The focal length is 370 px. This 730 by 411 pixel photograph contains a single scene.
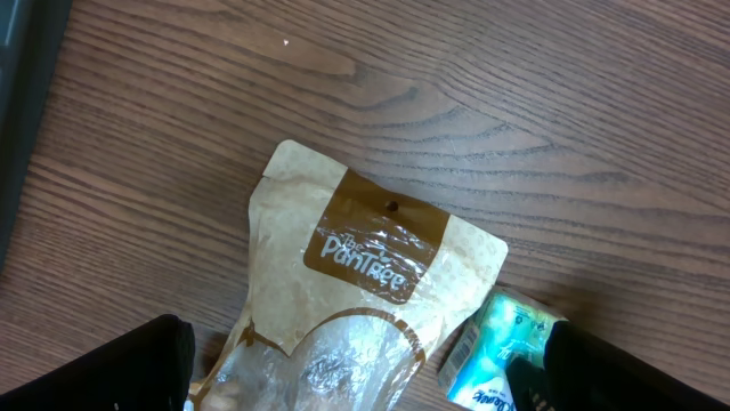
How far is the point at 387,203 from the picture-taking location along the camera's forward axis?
0.221 metres

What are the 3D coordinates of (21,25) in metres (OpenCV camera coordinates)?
(-0.170, -0.089, 0.180)

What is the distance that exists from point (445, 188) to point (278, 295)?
0.391 feet

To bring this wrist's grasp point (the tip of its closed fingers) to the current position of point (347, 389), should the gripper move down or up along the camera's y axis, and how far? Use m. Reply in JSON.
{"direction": "down", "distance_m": 0.076}

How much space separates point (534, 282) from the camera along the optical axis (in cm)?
24.4

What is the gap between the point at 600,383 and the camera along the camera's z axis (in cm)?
7.5

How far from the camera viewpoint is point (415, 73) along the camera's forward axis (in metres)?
0.226

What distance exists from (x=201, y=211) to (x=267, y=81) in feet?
0.300

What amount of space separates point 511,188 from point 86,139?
26.8 cm

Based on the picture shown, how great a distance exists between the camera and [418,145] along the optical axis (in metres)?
0.231

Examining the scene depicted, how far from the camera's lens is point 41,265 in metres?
0.237

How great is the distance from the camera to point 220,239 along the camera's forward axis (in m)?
0.237

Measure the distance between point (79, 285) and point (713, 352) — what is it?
429mm

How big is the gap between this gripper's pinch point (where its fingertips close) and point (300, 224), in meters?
0.119

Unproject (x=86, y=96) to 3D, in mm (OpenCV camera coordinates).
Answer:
(-172, -67, 224)

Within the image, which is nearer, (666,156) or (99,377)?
(99,377)

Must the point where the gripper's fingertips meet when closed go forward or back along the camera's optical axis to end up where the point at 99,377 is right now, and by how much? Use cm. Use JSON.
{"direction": "back", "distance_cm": 2.9}

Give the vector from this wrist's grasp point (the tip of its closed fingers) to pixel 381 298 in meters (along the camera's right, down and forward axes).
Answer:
(0.010, 0.021, 0.126)

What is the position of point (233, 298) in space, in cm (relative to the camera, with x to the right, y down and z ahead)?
(-8.8, 6.0, 24.2)

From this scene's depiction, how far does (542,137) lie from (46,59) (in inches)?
11.84

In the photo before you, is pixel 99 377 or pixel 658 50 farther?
pixel 658 50

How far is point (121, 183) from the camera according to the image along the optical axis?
0.758 ft

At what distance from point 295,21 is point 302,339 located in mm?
188

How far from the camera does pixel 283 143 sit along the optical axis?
8.87 inches
